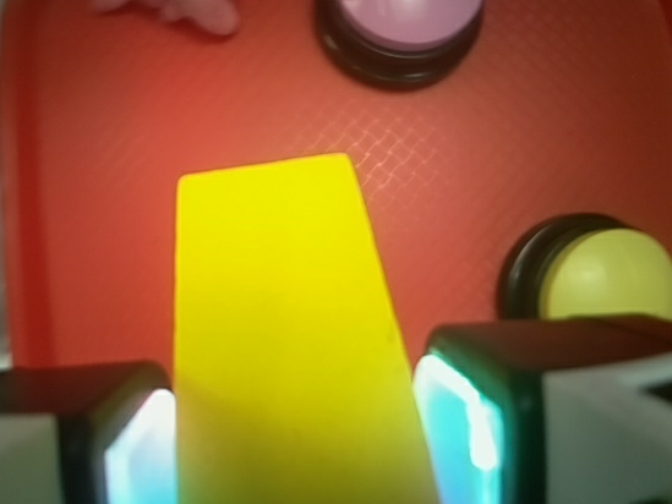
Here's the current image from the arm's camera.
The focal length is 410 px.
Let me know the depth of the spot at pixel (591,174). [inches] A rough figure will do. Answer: 9
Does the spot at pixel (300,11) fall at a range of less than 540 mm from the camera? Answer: Yes.
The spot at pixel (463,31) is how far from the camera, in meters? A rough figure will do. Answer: 0.19
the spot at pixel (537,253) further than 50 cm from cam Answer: No.
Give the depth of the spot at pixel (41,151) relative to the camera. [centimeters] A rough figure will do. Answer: 21
